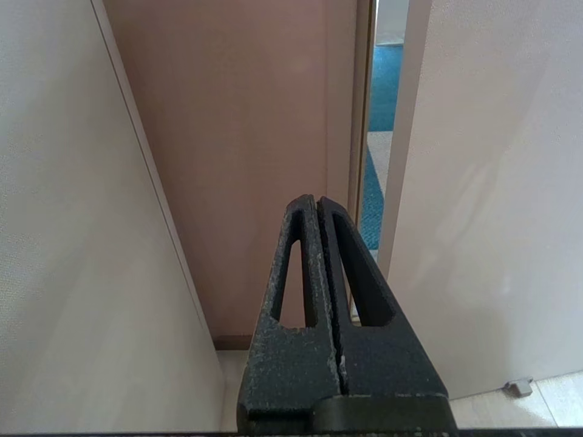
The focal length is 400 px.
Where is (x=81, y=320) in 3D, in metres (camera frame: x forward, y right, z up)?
(0.376, -0.206, -0.100)

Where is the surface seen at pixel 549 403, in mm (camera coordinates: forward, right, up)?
(783, 511, -367)

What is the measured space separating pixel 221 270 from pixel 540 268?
22.38 inches

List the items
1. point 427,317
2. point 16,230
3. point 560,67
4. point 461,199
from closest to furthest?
point 16,230, point 560,67, point 461,199, point 427,317

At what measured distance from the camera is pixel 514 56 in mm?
391

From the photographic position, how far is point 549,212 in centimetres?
53.1

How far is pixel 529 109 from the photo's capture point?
433mm

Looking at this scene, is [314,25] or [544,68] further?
[314,25]

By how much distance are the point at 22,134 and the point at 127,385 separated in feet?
0.968

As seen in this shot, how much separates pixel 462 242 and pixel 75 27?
0.556 meters

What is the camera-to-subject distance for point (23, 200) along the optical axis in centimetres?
31.7

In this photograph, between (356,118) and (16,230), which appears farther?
(356,118)

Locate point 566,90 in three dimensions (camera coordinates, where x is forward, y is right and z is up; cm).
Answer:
(41.8, 28.7, 13.4)

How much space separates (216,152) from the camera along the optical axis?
661mm

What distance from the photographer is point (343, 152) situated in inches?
25.69

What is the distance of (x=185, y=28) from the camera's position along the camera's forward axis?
1.745ft

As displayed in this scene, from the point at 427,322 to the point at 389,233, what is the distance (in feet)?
0.645

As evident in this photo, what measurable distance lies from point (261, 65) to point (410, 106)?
229mm

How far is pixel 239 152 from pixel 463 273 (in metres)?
0.403

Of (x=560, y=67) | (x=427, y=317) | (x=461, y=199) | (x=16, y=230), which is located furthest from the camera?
(x=427, y=317)

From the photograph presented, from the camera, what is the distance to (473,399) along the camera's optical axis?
0.805m

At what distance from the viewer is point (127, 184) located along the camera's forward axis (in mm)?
525

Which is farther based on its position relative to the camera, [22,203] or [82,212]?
[82,212]
